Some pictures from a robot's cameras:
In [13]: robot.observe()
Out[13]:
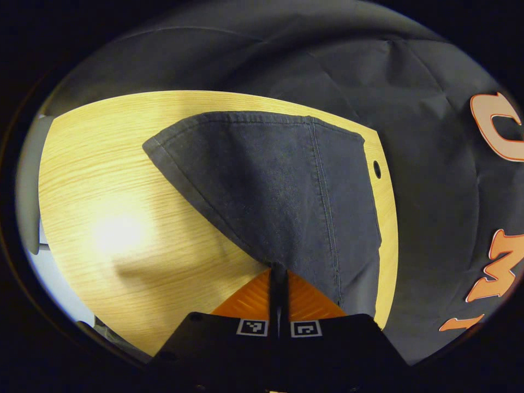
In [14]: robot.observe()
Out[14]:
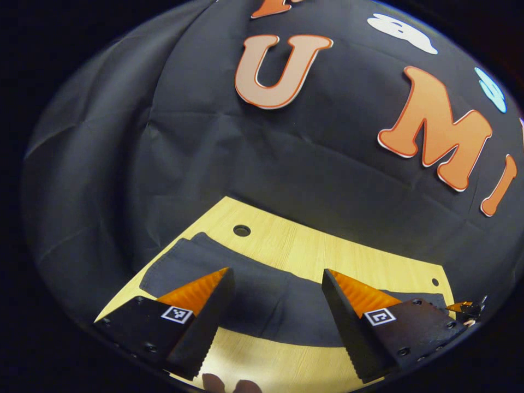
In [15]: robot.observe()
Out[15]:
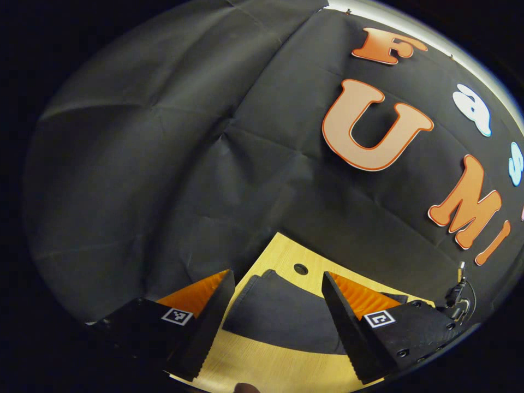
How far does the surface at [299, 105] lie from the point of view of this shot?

Depth: 48.6 centimetres.

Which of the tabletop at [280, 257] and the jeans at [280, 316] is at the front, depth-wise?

The jeans is closer to the camera.

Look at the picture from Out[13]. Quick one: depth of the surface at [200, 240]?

Somewhere near 14.9 centimetres.

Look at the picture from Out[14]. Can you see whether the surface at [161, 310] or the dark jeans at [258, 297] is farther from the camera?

The dark jeans at [258, 297], it's more distant.

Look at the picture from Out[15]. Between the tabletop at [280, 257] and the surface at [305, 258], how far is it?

About 10.8 centimetres, straight-line.

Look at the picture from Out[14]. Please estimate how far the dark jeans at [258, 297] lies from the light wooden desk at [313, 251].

25.1 centimetres or so.

